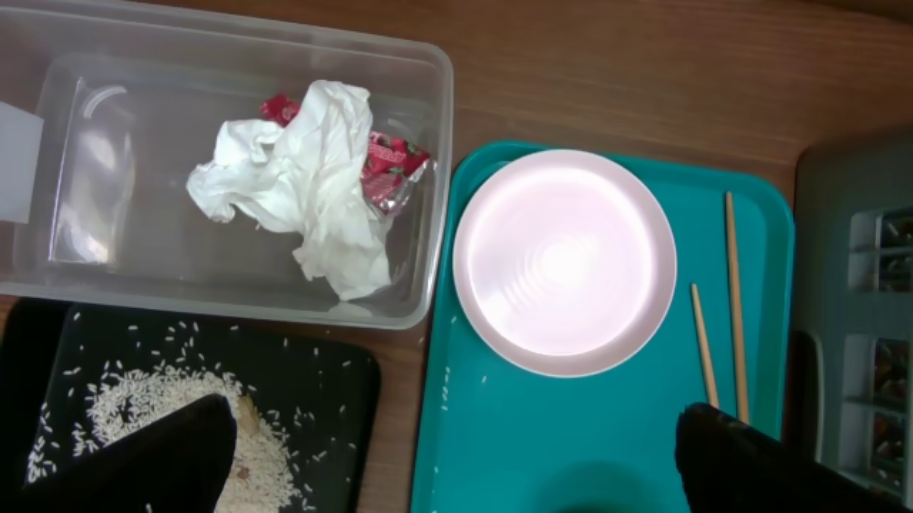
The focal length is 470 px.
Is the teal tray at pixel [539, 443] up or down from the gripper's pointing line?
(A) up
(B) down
B
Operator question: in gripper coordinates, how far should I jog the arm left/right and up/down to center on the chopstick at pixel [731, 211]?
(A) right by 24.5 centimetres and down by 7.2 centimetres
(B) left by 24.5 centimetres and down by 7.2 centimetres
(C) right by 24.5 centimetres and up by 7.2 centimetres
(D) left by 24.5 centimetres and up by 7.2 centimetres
A
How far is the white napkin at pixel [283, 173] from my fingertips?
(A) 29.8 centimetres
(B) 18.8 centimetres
A
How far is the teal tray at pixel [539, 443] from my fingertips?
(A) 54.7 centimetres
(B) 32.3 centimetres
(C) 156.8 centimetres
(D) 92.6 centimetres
B
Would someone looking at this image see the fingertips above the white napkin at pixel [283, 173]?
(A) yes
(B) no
B
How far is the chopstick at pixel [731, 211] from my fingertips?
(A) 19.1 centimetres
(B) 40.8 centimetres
B
